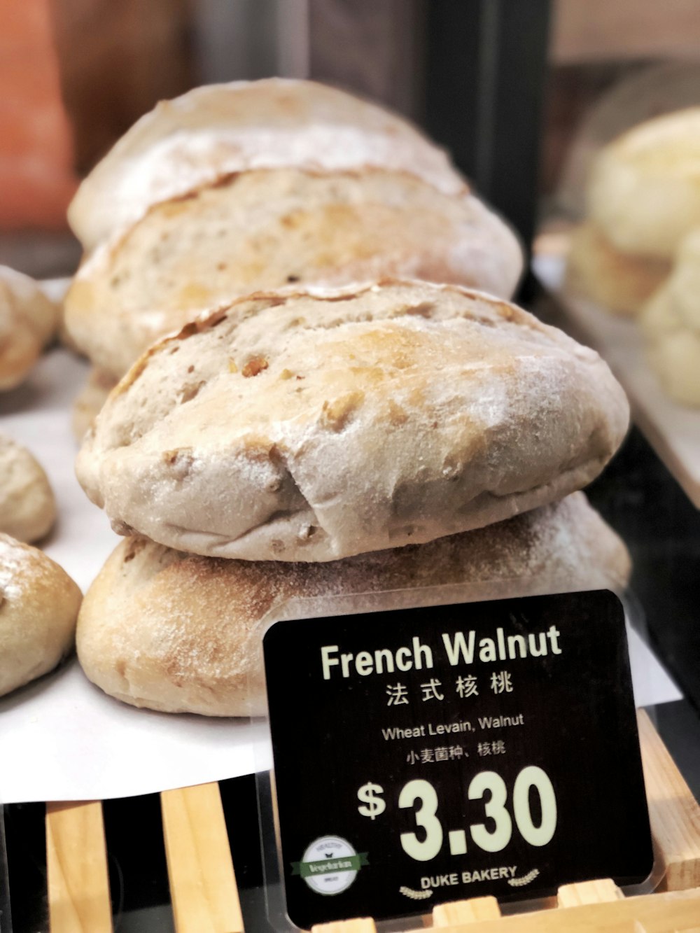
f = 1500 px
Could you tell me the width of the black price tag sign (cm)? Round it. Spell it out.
Nine centimetres.
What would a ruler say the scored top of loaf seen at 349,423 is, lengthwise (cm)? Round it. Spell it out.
Fifteen centimetres.
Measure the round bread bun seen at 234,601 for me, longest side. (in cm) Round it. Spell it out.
Sixteen centimetres.
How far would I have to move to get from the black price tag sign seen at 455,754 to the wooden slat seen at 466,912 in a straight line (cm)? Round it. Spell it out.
Four centimetres.
